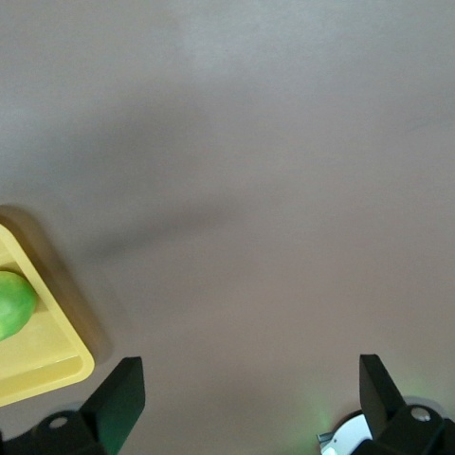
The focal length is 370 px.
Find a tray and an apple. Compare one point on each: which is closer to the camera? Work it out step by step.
Tray: at (62, 365), depth ≈ 52.4 cm
Apple: at (1, 305), depth ≈ 41.5 cm
Comparison: 41.5 < 52.4
Closer to the camera: apple
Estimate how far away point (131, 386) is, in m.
0.137
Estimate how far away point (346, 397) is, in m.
0.657
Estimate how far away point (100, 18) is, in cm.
36.8
